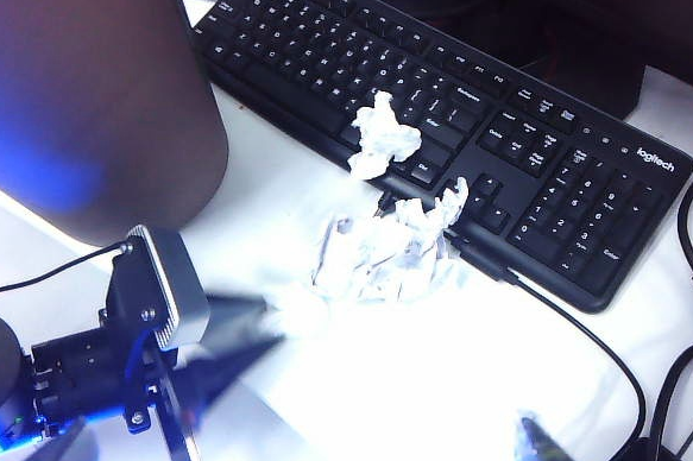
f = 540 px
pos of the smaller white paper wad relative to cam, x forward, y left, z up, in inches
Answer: (16.6, -0.9, 2.4)
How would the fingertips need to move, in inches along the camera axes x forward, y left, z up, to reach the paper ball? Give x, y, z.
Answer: (13.0, -1.3, 0.2)
